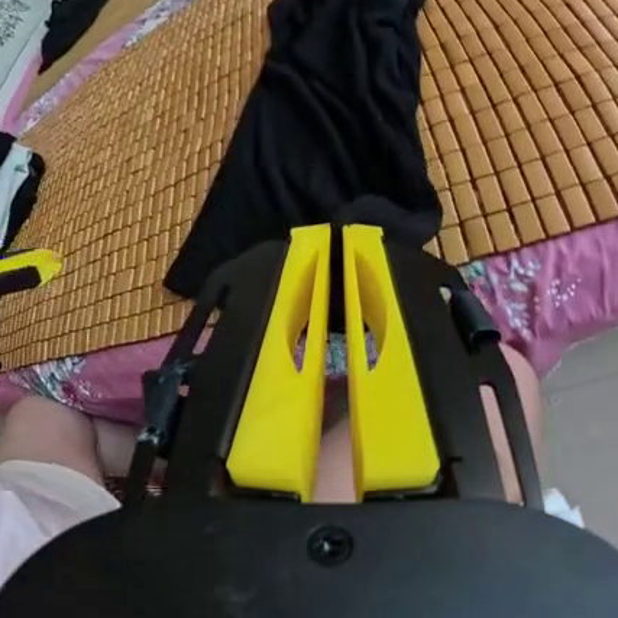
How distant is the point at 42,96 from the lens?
123.9 centimetres

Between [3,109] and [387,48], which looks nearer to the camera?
[387,48]

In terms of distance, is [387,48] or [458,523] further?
[387,48]

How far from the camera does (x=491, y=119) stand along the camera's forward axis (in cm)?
39.5

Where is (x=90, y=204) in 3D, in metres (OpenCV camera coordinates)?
(-0.475, -0.206, 0.782)

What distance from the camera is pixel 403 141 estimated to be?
1.383 feet

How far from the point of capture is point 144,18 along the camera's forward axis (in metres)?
0.975

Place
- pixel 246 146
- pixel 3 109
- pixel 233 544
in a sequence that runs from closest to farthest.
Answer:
pixel 233 544, pixel 246 146, pixel 3 109

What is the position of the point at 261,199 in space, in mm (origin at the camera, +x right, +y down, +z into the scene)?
(-65, -144, 520)

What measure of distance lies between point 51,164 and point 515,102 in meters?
1.156

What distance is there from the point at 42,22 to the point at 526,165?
245.4cm

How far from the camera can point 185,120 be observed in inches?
26.95

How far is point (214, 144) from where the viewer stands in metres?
0.621

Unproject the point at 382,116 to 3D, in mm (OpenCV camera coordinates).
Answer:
(89, -229, 443)

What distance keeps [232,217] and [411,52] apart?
33.4 cm

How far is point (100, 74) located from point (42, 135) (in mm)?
310

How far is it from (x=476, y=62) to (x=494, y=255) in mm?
262

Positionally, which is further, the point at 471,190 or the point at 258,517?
the point at 471,190

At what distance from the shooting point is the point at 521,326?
0.372 metres

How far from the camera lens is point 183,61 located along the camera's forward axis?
0.761 m

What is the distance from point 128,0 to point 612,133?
1.601 meters

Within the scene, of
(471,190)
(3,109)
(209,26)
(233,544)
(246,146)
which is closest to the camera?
(233,544)

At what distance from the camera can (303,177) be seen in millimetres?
495
